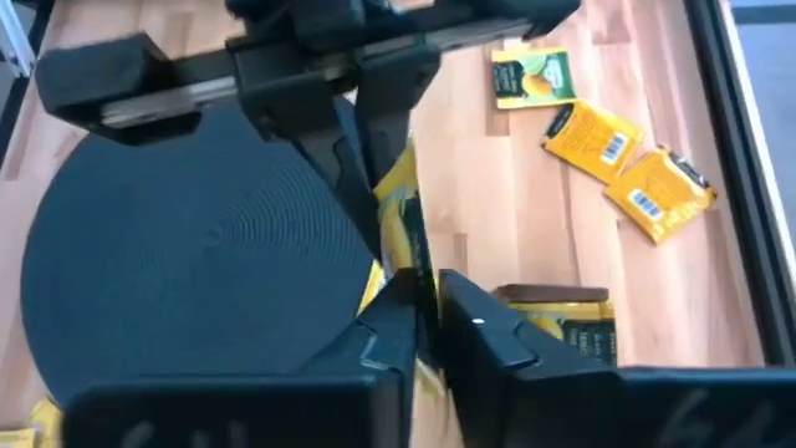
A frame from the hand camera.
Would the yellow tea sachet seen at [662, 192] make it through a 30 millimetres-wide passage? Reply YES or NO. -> NO
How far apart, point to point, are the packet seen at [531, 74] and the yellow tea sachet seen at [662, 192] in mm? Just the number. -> 164
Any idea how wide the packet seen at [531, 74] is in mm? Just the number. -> 74
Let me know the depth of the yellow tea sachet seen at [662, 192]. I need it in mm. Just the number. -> 352
